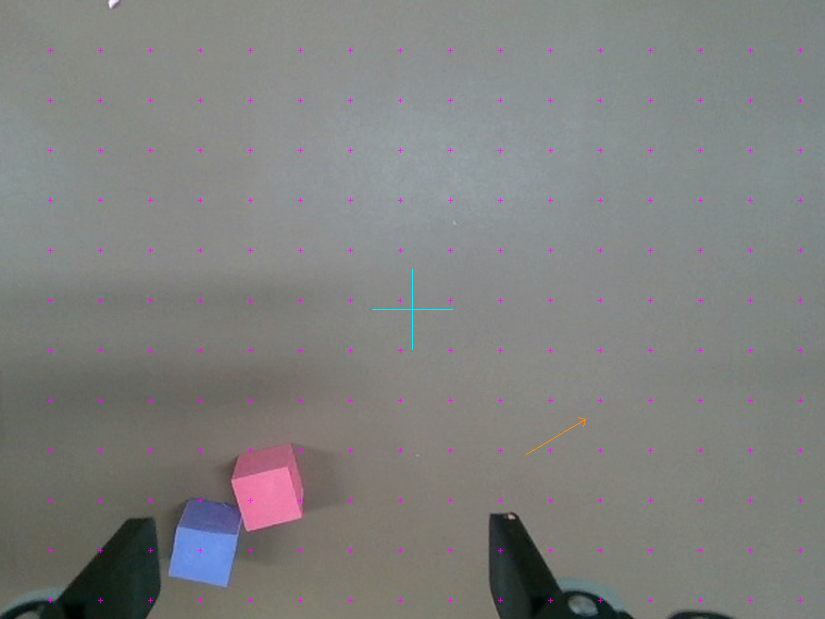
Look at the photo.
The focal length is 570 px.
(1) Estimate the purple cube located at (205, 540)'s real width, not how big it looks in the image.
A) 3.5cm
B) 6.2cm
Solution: B)
